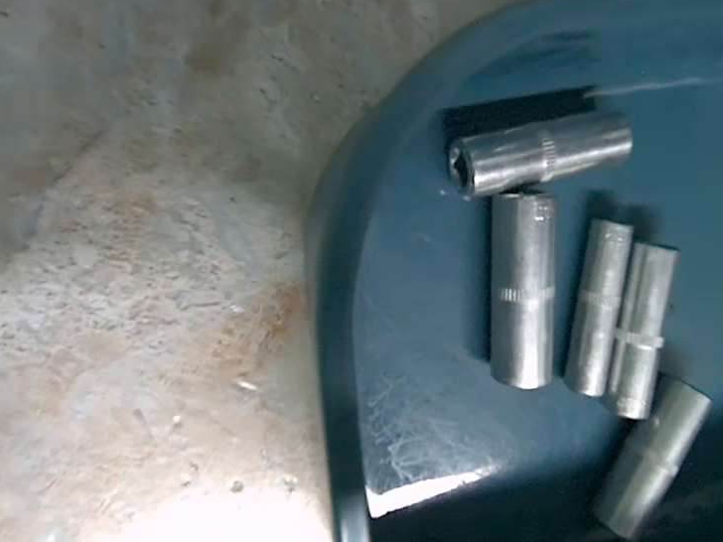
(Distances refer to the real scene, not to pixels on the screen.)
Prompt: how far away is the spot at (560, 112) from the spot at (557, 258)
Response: ~3.8 centimeters

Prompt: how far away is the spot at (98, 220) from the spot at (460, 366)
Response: ~9.6 centimeters

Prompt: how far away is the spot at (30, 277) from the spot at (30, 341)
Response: ~1.3 centimeters

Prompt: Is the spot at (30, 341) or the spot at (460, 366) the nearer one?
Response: The spot at (30, 341)

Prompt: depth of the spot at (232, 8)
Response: ~15.2 centimeters

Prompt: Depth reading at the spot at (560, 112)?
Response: ~17.5 centimeters

